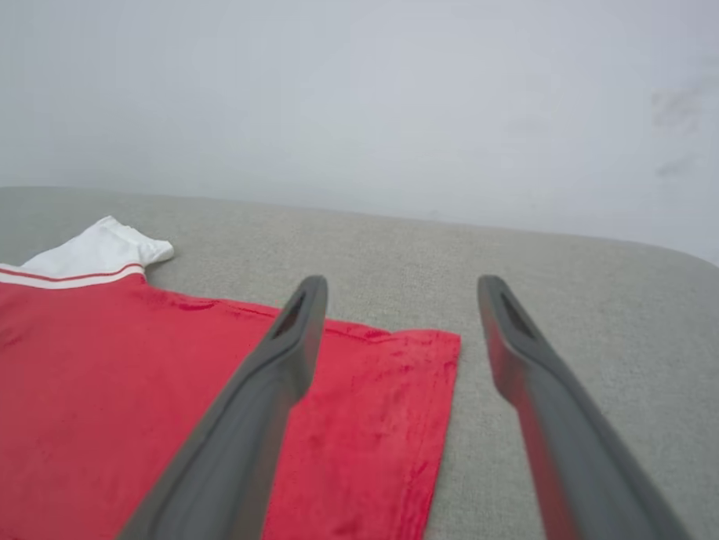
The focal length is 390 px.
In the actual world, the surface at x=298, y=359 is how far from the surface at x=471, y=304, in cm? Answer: 25.9 centimeters
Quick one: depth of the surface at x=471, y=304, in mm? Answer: 319 millimeters
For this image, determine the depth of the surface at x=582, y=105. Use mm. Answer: 492 millimeters
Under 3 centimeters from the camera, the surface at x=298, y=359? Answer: no
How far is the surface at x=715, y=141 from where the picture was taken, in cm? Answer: 46.2 centimeters
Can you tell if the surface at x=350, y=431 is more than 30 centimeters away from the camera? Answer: no
